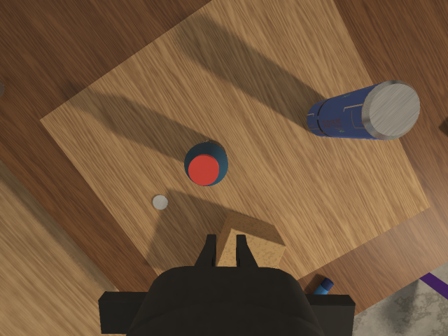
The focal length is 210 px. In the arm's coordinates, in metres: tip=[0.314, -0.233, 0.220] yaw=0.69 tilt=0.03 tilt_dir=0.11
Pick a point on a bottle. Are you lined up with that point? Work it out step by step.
Bottle: at (206, 164)
Where the gripper would land: (223, 181)
Error right in the image ~ -0.018 m
Error up in the image ~ 0.046 m
Image right, in the arm's axes = (cos(yaw), sin(yaw)) = (cos(0.69), sin(0.69)) = (0.771, 0.637)
Image up, in the arm's axes = (-sin(yaw), cos(yaw)) = (-0.637, 0.771)
Move = error right * image right + error up * image up = -0.018 * (0.771, 0.637) + 0.046 * (-0.637, 0.771) = (-0.043, 0.024) m
New position = tip + move = (0.314, -0.233) + (-0.043, 0.024) = (0.271, -0.209) m
Length of the move = sqrt((-0.043)**2 + 0.024**2) = 0.049 m
Lined up (within 0.02 m)? 0.049 >= 0.02, so no
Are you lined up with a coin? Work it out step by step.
Coin: at (160, 202)
Where the gripper would land: (223, 181)
Error right in the image ~ -0.099 m
Error up in the image ~ -0.034 m
Image right, in the arm's axes = (cos(yaw), sin(yaw)) = (cos(0.69), sin(0.69)) = (0.771, 0.637)
Image up, in the arm's axes = (-sin(yaw), cos(yaw)) = (-0.637, 0.771)
Move = error right * image right + error up * image up = -0.099 * (0.771, 0.637) + (-0.034) * (-0.637, 0.771) = (-0.055, -0.089) m
New position = tip + move = (0.314, -0.233) + (-0.055, -0.089) = (0.259, -0.322) m
Length of the move = sqrt((-0.055)**2 + (-0.089)**2) = 0.105 m
Lined up (within 0.02 m)? 0.105 >= 0.02, so no
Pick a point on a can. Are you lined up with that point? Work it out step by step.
Can: at (367, 113)
Where the gripper would land: (223, 181)
Error right in the image ~ 0.127 m
Error up in the image ~ 0.095 m
Image right, in the arm's axes = (cos(yaw), sin(yaw)) = (cos(0.69), sin(0.69)) = (0.771, 0.637)
Image up, in the arm's axes = (-sin(yaw), cos(yaw)) = (-0.637, 0.771)
Move = error right * image right + error up * image up = 0.127 * (0.771, 0.637) + 0.095 * (-0.637, 0.771) = (0.037, 0.154) m
New position = tip + move = (0.314, -0.233) + (0.037, 0.154) = (0.351, -0.079) m
Length of the move = sqrt(0.037**2 + 0.154**2) = 0.158 m
Lined up (within 0.02 m)? 0.158 >= 0.02, so no
